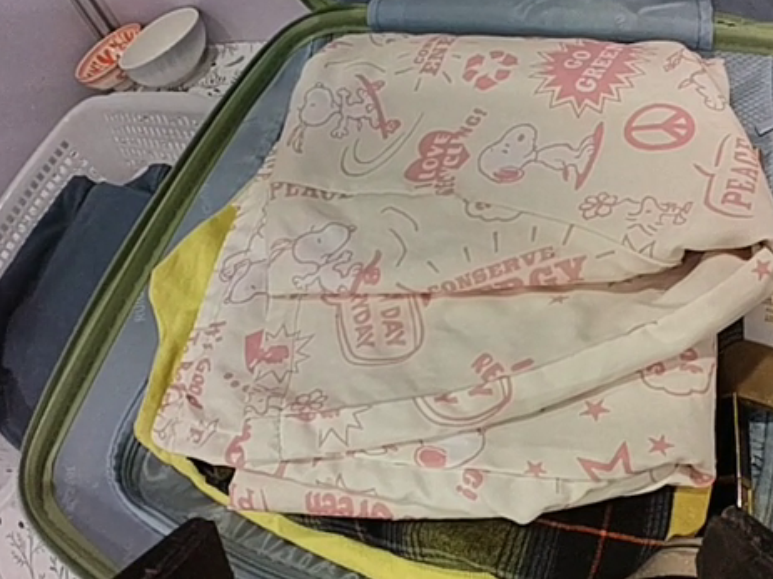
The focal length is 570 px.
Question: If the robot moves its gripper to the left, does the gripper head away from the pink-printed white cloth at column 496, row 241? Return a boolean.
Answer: True

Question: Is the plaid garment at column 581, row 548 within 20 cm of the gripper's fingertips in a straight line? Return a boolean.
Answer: True

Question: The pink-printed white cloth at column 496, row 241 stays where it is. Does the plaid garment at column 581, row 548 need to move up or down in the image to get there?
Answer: Up

